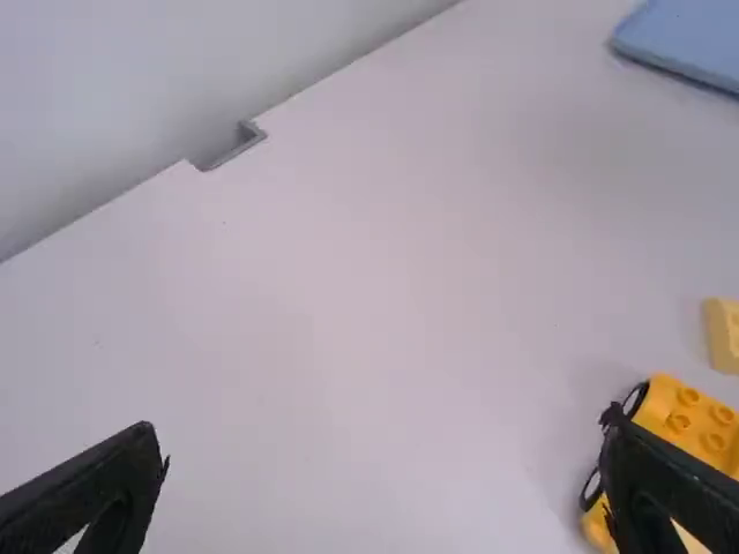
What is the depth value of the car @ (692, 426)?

Somewhere near 22 cm.

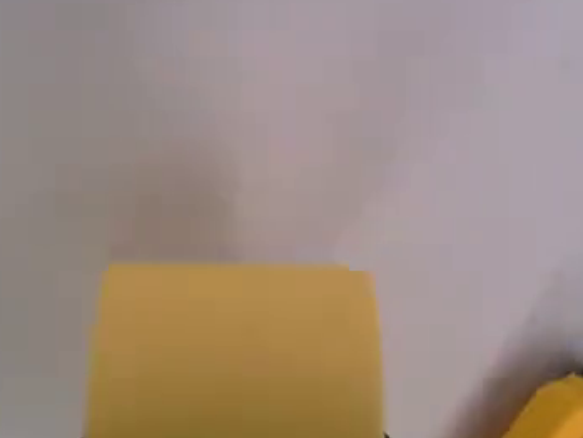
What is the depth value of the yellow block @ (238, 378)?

Somewhere near 7 cm.

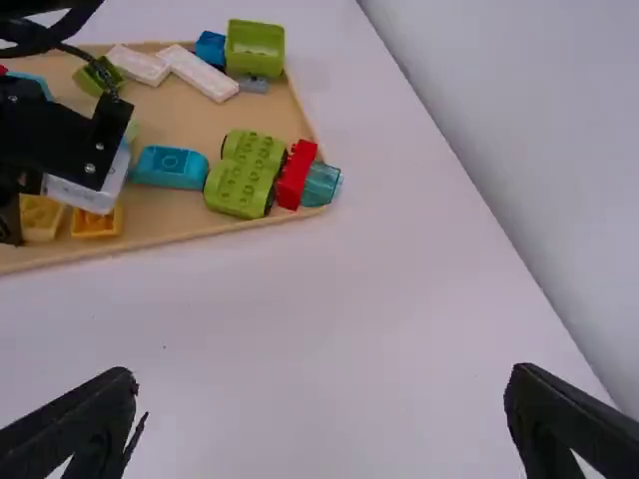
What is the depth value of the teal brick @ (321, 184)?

Somewhere near 36 cm.

